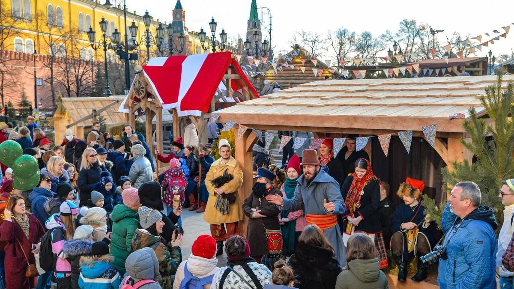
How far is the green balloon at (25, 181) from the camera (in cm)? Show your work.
Edges: (13, 185), (39, 179)
Actual span ≈ 37.7 cm
Span in pixels = √((39 - 13)² + (185 - 179)²) = 27 px
Focal length ≈ 500 px
Distance = focal length × actual span / span in pixels = 500 × 37.7 / 27 = 698.1 cm
